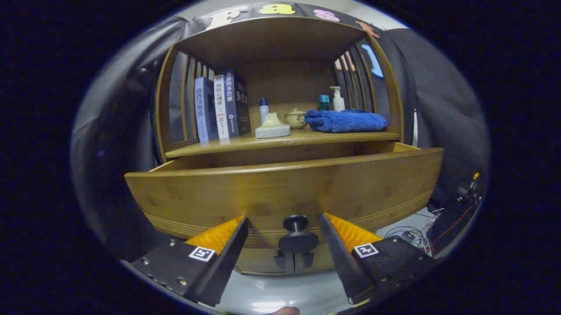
Input: How far from the camera would you say the folded blue towel near 346,120 is?
Output: 0.269 m
Input: how much further is the small lidded ceramic pot near 296,118 than the raised hump near 272,127 from the cam
Output: 0.174 m
Input: The counter near 228,146 is further than the drawer knob near 295,224 by how much?
Output: 0.103 m
Input: The blue cap near 263,101 — depth?
Output: 0.443 m
Input: Roughly how much farther back than the spot at 397,170 is the spot at 369,109?
Output: 0.220 m
Input: From the camera's point of view, is the white pump bottle near 337,99 or the spot at 215,180 farther away?
Output: the white pump bottle near 337,99
Input: Looking at this photo, what's the depth of the spot at 221,200?
Output: 0.140 m
